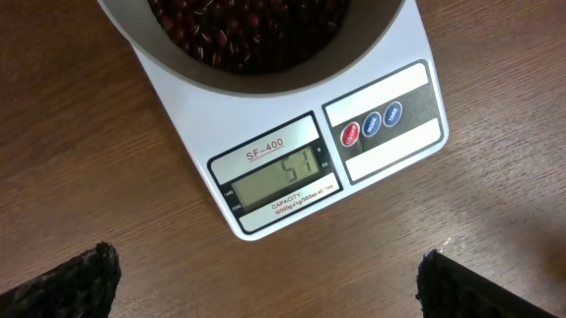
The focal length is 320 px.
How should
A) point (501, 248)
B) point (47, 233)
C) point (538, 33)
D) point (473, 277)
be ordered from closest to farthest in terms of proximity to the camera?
1. point (473, 277)
2. point (47, 233)
3. point (538, 33)
4. point (501, 248)

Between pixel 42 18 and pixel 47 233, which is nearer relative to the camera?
pixel 42 18

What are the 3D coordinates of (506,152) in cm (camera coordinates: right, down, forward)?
(16.4, -0.5, 23.7)

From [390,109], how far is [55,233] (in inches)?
8.77

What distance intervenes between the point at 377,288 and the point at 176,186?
0.542 ft

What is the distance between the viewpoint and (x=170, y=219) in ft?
0.680

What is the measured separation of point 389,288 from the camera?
24.5 cm

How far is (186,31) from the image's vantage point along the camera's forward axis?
0.571ft

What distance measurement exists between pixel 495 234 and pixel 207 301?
0.729 ft

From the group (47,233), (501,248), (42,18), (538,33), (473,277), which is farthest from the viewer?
(501,248)

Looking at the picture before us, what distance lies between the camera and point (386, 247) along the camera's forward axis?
23.7cm

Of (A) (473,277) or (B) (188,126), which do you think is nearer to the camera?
(A) (473,277)

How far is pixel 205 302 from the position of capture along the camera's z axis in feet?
0.731

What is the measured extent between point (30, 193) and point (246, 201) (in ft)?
0.435

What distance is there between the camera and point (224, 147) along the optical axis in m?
0.181

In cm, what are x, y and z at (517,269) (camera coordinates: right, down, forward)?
(18.8, 8.9, 26.0)

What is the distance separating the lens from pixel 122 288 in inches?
8.33

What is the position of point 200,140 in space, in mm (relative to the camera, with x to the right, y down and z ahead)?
(-46, -10, 178)

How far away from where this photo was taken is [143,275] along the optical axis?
0.695 ft

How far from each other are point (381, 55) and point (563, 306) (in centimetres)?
27.3

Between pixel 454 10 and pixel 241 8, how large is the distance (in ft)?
0.458

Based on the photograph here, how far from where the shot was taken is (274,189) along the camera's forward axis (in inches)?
7.69

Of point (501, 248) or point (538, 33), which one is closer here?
point (538, 33)
